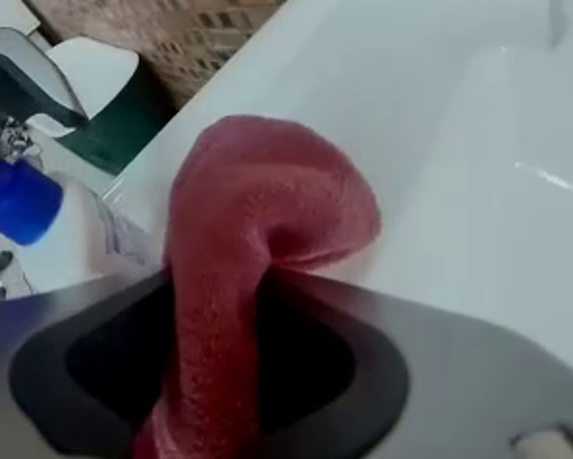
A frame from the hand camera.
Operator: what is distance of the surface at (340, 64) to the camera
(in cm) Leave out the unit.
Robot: 24.1
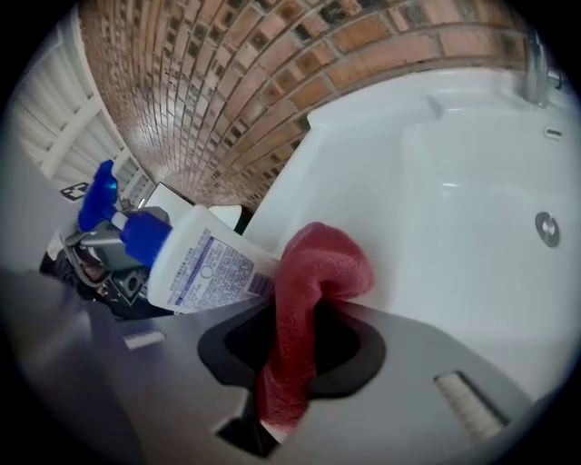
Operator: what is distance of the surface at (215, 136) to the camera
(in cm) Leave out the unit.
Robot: 53.4
